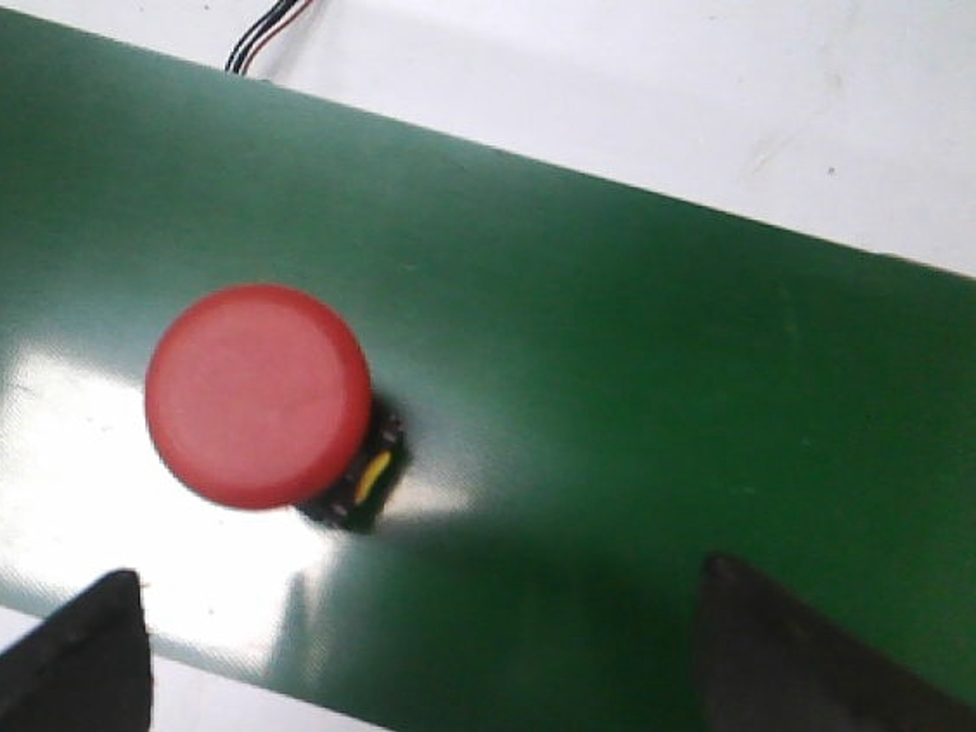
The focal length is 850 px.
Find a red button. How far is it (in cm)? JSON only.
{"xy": [258, 390], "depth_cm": 13.5}
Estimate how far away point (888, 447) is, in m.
0.213
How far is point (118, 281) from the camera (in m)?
0.220
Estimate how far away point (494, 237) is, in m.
0.222
